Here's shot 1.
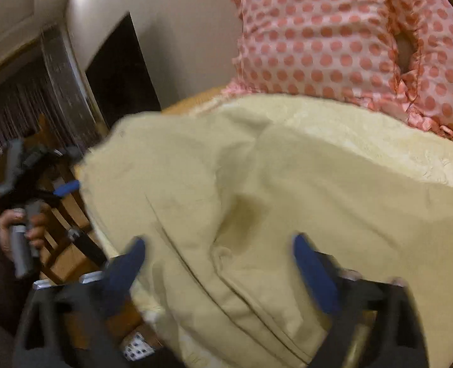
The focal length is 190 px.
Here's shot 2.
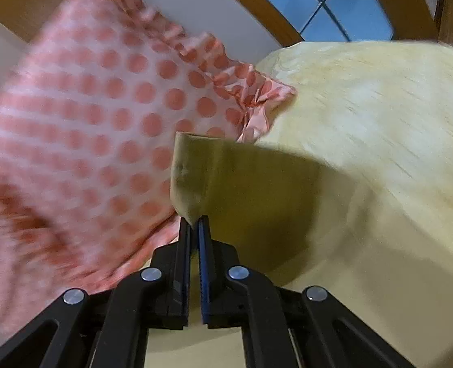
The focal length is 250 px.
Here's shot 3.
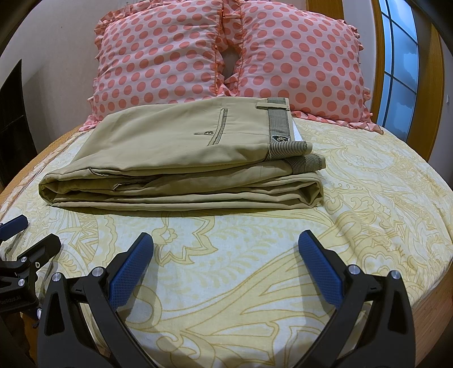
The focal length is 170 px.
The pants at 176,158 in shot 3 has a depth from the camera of one hundred nineteen millimetres.
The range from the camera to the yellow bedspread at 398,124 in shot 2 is one hundred fifty millimetres.
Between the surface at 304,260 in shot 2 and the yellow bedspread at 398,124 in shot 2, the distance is one hundred nineteen millimetres.
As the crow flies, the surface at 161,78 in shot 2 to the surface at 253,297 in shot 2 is three hundred twelve millimetres.
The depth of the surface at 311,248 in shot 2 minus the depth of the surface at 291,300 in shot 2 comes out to eighty-seven millimetres.
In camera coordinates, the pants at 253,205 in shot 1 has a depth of one hundred thirty-one millimetres.
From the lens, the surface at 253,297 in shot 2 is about sixty-eight millimetres away.
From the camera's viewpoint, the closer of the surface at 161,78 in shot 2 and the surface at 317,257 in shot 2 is the surface at 317,257 in shot 2.
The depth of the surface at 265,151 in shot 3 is one hundred twenty-three millimetres.
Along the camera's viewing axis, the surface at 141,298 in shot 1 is one hundred eleven millimetres out.
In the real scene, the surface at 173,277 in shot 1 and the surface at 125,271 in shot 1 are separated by forty-three millimetres, point to point.
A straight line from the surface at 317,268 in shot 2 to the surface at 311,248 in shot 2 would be sixteen millimetres long.
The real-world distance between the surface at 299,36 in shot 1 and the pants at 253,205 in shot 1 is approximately three hundred seventy-one millimetres.
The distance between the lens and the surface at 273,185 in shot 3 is one hundred twenty-nine millimetres.
